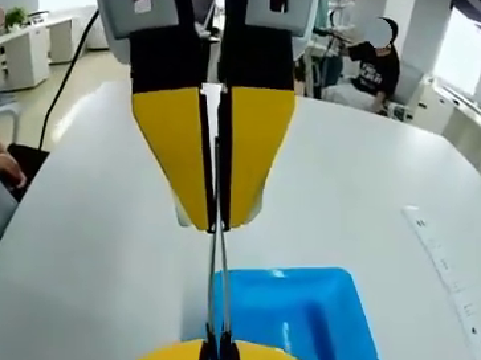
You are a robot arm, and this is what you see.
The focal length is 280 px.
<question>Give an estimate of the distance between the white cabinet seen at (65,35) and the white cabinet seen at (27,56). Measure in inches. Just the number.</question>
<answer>35.2</answer>
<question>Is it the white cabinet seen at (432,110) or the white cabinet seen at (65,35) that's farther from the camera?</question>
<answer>white cabinet seen at (65,35)</answer>
